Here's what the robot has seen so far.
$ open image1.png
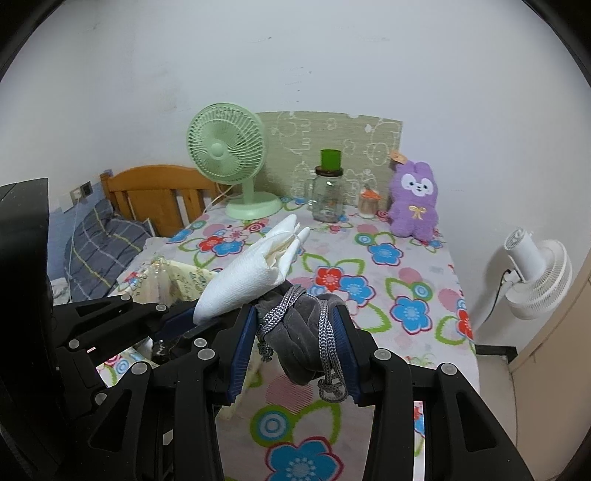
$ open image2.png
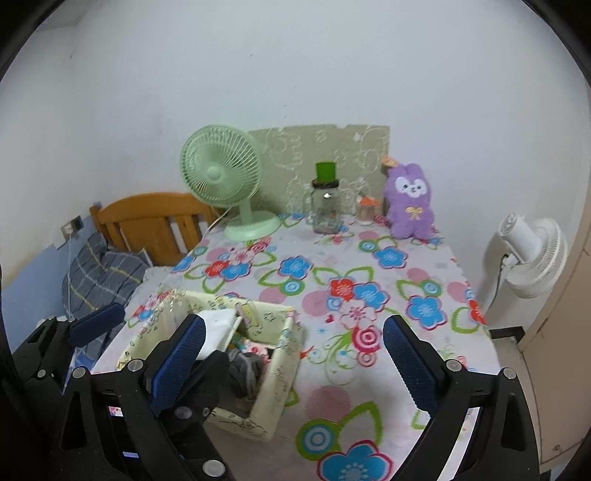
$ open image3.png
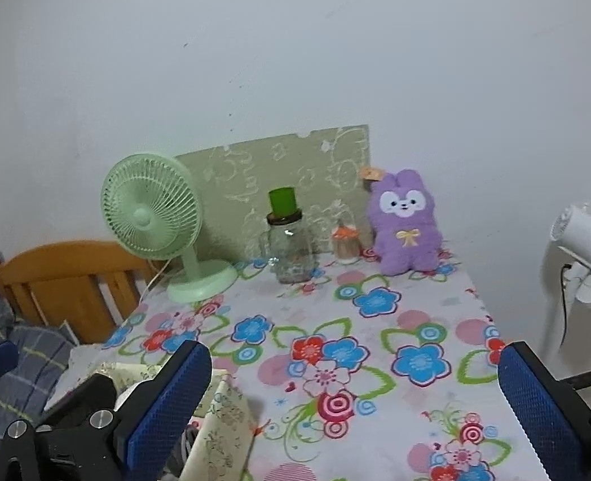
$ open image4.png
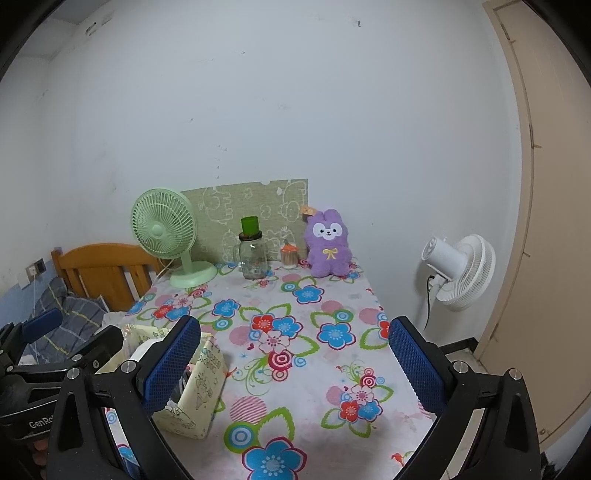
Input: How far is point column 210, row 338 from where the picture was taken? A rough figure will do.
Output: 13 inches
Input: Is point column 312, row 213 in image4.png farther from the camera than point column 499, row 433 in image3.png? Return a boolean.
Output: True
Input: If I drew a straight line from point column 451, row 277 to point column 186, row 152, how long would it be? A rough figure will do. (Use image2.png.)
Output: 27 inches
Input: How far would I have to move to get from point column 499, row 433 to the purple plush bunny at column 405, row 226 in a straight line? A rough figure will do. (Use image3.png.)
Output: 17 inches
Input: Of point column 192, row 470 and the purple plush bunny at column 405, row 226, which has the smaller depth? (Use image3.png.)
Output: Point column 192, row 470
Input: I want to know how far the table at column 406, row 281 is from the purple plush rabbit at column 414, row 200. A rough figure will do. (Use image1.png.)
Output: 9 inches
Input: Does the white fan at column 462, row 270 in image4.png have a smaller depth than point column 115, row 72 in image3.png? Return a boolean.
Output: True
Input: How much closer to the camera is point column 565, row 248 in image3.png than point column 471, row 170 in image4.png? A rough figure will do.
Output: 4 inches
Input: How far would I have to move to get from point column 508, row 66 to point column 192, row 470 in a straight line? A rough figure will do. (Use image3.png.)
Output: 35 inches
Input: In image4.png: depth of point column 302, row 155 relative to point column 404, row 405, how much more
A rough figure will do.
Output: 17 inches
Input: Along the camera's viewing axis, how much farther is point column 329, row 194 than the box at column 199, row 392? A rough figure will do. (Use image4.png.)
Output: 20 inches
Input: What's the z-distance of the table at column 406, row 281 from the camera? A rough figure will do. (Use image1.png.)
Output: 16 inches
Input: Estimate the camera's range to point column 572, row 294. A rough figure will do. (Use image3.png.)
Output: 24 inches
